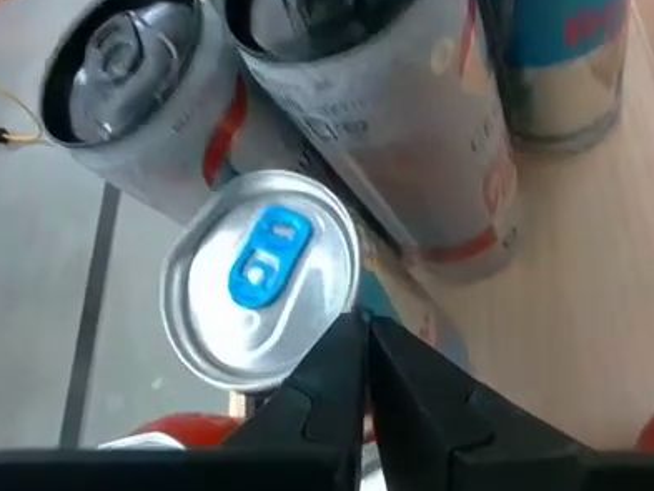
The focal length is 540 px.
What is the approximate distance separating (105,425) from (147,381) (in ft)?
0.530

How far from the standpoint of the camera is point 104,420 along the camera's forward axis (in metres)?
1.397

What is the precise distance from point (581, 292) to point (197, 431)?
0.163 m

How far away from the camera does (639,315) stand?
0.209 metres

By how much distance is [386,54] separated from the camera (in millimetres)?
110

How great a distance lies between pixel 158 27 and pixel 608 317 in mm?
192

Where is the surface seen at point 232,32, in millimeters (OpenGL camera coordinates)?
(-22, 49, -123)

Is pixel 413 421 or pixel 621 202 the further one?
pixel 621 202

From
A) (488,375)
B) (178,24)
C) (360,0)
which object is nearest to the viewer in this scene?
(360,0)

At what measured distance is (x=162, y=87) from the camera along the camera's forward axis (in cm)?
13.0

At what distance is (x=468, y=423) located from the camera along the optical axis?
0.207 ft

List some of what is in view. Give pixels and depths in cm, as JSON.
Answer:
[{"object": "silver blue-tab can", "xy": [262, 278], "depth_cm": 11.6}]

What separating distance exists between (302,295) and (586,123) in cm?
16.8

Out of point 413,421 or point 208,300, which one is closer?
point 413,421

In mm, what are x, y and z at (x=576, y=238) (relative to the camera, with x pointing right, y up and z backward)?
(105, 3, -228)

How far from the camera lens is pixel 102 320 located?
5.002ft

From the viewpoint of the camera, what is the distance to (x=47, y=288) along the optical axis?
167.3 centimetres

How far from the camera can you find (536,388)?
21.4cm
